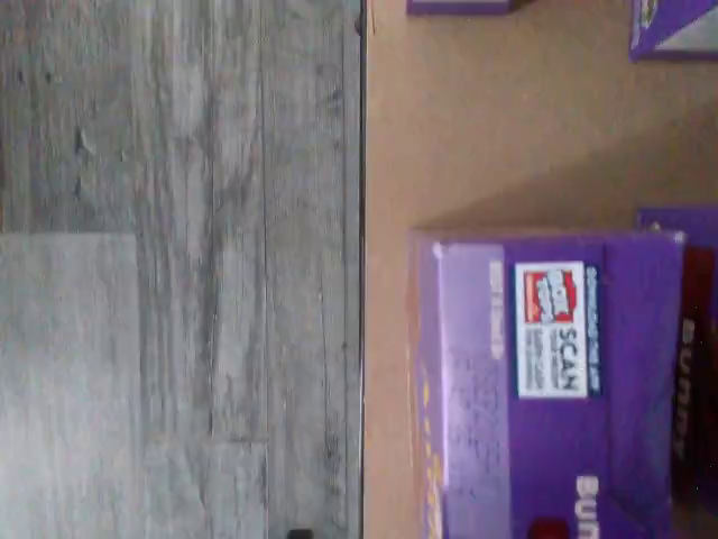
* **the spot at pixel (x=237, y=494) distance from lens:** 16.2 in
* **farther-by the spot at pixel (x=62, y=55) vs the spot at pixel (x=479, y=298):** 10.4 in
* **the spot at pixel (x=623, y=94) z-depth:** 12.5 in
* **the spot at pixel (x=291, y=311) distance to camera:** 15.9 in
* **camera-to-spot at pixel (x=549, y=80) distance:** 12.5 in
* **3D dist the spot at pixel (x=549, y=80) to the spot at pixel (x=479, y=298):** 8.8 in
